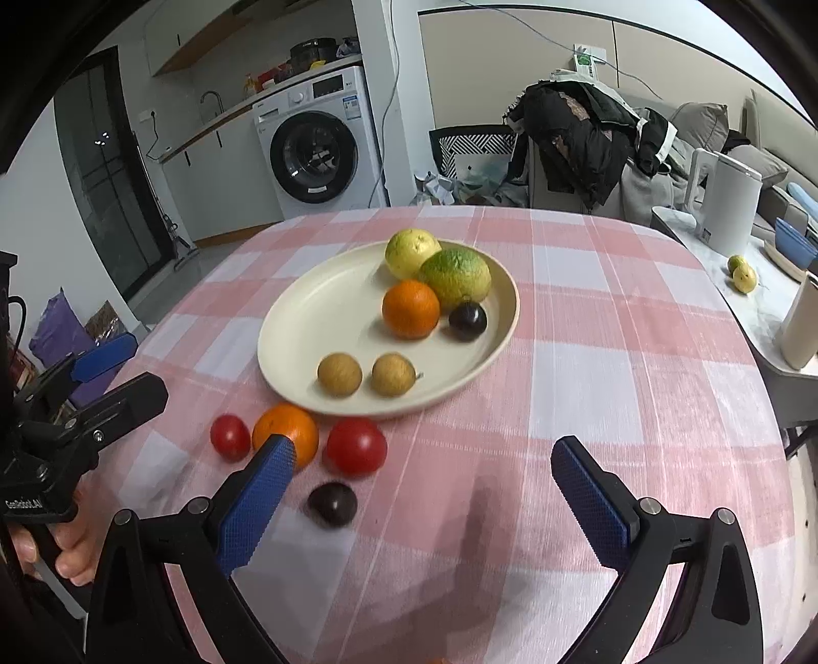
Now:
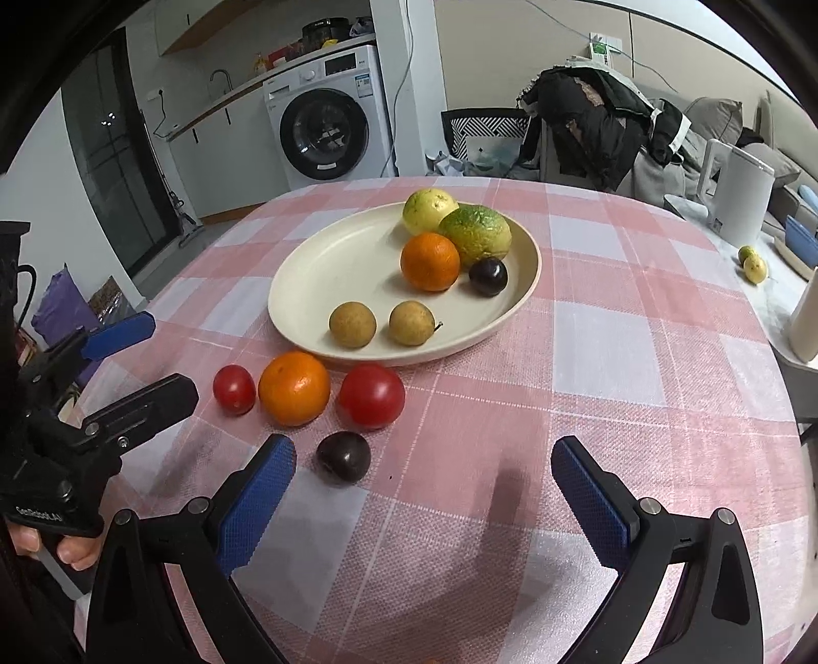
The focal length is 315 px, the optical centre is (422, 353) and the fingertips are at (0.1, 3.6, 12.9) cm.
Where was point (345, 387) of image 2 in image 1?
[331, 440]
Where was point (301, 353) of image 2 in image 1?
[291, 406]
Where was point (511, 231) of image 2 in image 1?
[490, 272]
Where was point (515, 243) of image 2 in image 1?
[495, 283]
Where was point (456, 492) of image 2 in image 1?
[437, 530]
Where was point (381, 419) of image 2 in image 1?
[366, 468]
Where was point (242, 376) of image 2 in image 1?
[237, 425]
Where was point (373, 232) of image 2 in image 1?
[358, 272]
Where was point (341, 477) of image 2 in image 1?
[331, 522]
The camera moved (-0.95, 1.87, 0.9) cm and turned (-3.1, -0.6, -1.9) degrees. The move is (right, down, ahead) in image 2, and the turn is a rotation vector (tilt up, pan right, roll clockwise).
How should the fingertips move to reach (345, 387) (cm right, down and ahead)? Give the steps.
Same point in image 1: (331, 440)
Lens distortion: too large to triangulate
Depth by eye ≈ 14.5 cm
Right of the camera ≈ -3.7 cm
Down from the camera ≈ 1.6 cm
From the fingertips = (right, down, depth) − fingertips = (-3.7, 1.6, 14.5) − (0.1, 3.6, 12.9) = (-3.8, -2.0, 1.6) cm
If I closed now, would that point be between the fingertips? no
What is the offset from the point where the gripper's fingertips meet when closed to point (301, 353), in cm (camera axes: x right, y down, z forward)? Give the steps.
Same point in image 1: (291, 406)
Lens distortion: too large to triangulate
Depth by eye ≈ 15.8 cm
Right of the camera ≈ -6.5 cm
Down from the camera ≈ 0.0 cm
From the fingertips = (right, down, depth) − fingertips = (-6.5, 0.0, 15.8) − (0.1, 3.6, 12.9) = (-6.6, -3.6, 2.9) cm
If I closed now, would that point be between the fingertips? no
